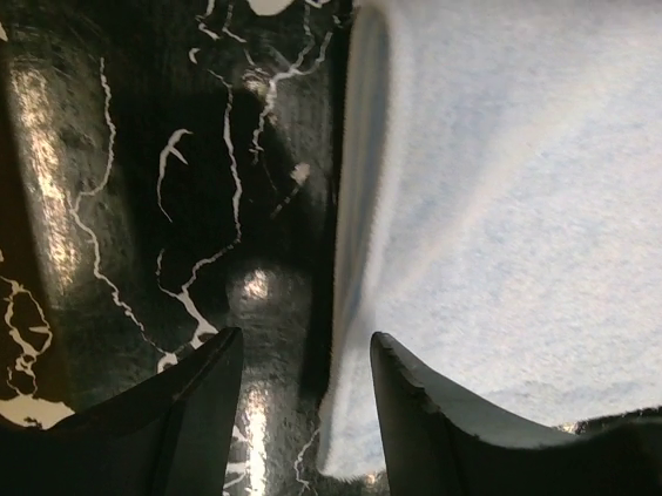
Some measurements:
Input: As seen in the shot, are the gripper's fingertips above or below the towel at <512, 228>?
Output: below
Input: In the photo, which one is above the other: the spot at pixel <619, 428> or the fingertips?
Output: the fingertips
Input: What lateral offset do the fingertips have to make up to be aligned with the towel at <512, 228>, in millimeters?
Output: right: 73
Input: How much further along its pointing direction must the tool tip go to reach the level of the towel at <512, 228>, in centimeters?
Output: 3.8
